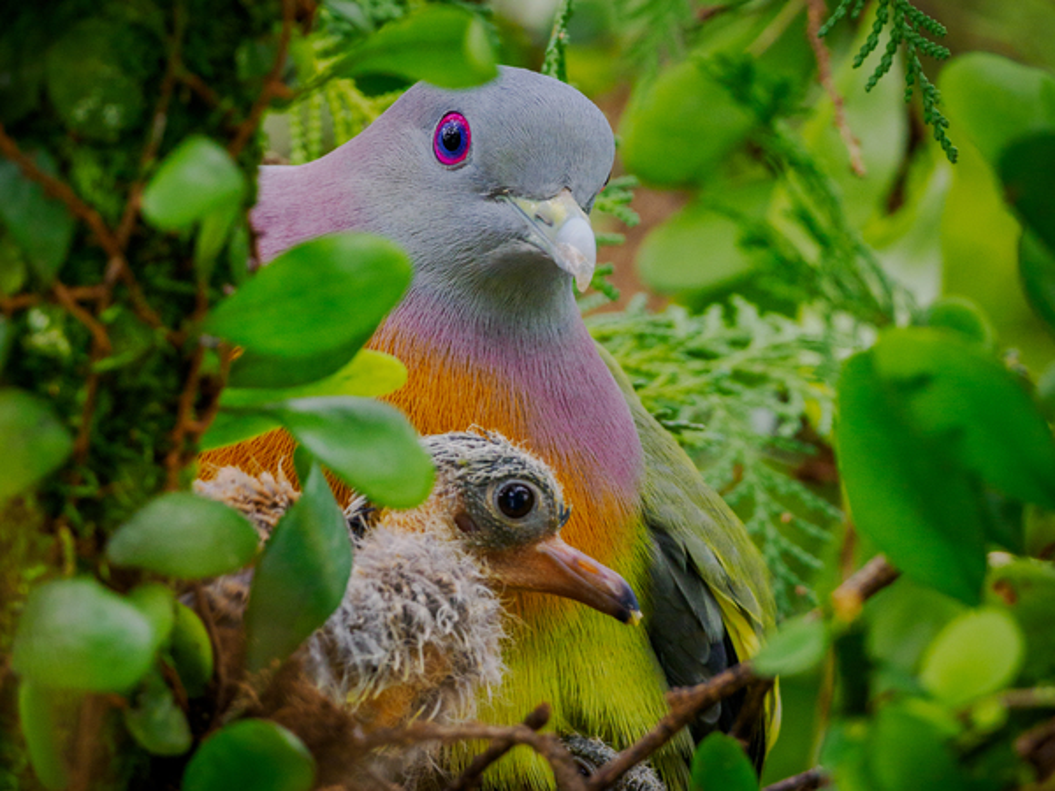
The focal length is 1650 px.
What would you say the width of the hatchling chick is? 5.1 cm
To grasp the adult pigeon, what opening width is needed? 8.8 cm
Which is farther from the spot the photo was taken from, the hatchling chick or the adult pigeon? the adult pigeon
